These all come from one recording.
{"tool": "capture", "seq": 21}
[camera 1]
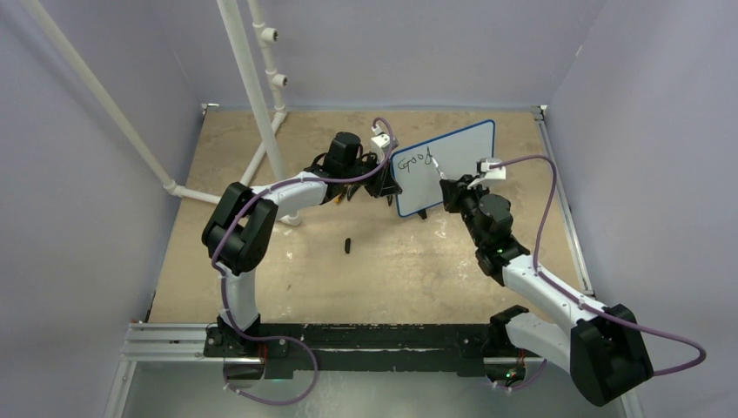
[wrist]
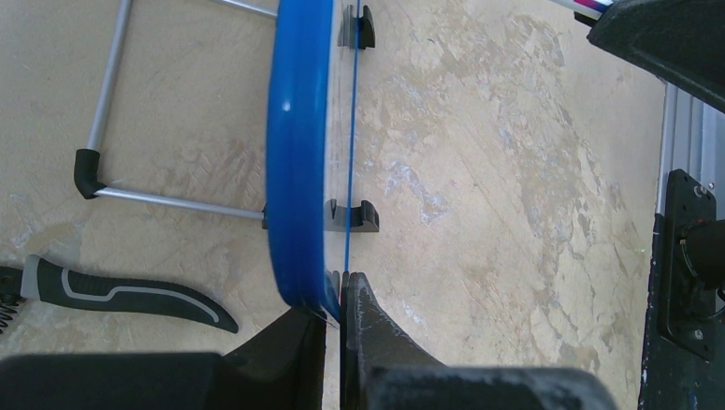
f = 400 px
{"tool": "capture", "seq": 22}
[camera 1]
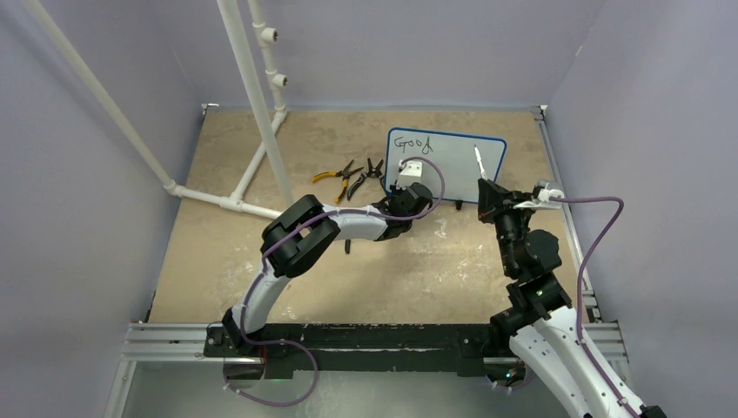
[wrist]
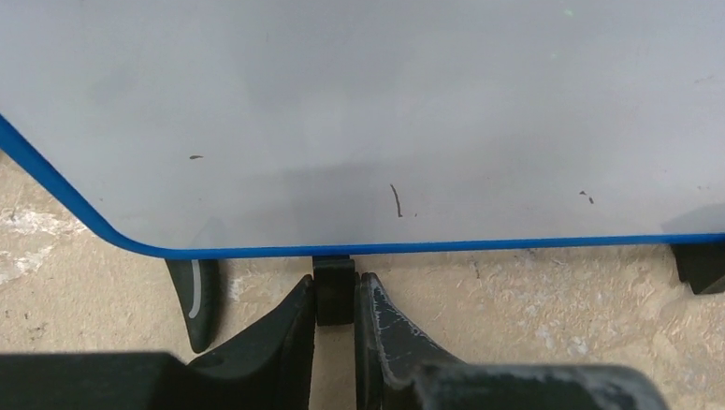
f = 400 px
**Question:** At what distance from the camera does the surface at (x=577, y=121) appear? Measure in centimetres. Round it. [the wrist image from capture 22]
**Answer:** 9

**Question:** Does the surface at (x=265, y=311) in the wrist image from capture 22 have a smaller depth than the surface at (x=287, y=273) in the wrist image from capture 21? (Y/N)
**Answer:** N.

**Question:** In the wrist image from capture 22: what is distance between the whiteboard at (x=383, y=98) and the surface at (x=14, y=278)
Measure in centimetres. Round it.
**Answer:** 16

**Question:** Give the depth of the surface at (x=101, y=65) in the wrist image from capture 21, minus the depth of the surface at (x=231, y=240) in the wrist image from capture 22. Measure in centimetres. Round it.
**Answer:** 12

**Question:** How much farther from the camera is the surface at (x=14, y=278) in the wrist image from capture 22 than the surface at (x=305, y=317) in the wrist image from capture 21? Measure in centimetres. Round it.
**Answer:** 5

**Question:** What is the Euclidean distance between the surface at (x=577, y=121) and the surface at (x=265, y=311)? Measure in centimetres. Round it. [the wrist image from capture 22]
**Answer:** 12

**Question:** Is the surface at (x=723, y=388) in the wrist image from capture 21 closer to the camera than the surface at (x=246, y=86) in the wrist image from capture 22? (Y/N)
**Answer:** N.

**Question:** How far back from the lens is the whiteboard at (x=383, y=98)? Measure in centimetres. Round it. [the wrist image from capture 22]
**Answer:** 8

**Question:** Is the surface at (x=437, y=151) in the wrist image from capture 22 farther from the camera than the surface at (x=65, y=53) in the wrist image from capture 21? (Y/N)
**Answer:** N.

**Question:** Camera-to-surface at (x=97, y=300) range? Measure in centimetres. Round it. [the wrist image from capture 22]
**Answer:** 15

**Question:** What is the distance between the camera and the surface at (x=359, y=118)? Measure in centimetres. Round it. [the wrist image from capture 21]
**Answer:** 30

